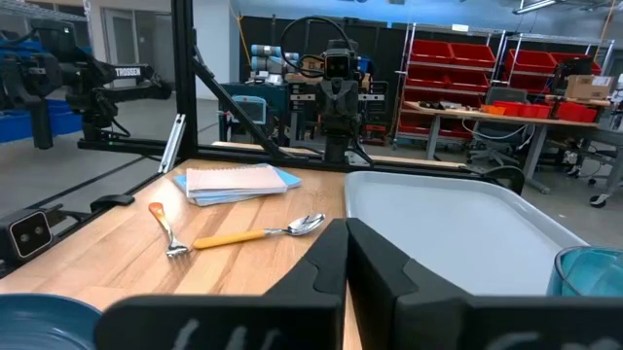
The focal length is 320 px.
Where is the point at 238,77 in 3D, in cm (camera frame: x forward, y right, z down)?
(415.4, -97.2, -132.0)

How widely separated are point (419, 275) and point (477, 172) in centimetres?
76.6

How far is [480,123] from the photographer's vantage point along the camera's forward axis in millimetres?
3666

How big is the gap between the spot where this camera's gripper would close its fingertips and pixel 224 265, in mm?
301

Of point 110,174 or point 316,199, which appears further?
point 110,174

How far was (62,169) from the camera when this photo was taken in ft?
9.150

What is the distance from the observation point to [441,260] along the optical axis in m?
0.420

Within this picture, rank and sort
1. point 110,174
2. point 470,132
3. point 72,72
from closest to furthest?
point 72,72
point 110,174
point 470,132

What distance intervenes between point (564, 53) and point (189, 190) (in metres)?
4.973

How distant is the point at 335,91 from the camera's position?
0.569 meters

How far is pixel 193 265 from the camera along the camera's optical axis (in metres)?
0.369

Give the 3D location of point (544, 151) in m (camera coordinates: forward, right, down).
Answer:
(3.696, 2.738, -0.313)

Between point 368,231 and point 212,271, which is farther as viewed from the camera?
point 212,271

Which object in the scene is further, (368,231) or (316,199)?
(316,199)

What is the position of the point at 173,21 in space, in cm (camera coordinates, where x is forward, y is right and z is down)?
(64.0, -28.1, -31.8)

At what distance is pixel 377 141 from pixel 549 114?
1750mm

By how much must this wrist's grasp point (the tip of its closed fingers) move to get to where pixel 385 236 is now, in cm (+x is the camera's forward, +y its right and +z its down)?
(35.8, 9.8, 6.9)

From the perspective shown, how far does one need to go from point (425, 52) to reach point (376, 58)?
0.584m

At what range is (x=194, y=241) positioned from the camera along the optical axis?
1.372 feet

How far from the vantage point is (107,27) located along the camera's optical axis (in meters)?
4.294

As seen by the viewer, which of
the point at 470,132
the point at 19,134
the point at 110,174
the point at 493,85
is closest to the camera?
the point at 110,174

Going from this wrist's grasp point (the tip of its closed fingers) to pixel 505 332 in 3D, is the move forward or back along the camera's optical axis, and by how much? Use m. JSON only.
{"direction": "back", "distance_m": 0.073}

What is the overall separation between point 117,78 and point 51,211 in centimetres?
52.9

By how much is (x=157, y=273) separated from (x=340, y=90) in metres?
0.405

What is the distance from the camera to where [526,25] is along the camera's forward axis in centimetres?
408.5

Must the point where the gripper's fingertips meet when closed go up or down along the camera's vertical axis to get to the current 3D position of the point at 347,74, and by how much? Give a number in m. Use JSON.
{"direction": "up", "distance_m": 0.209}

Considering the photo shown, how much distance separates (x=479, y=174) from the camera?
2.380 feet
